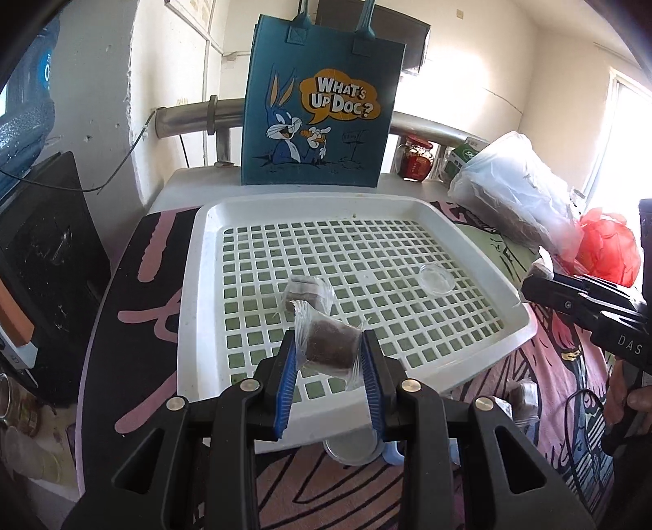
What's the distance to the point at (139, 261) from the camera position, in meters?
0.218
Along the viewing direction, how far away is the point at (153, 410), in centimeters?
12.2
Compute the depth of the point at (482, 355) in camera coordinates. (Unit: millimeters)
154
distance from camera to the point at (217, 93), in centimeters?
100.0
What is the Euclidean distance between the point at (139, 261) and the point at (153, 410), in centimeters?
16.8
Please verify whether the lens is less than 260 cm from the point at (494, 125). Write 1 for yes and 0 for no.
1
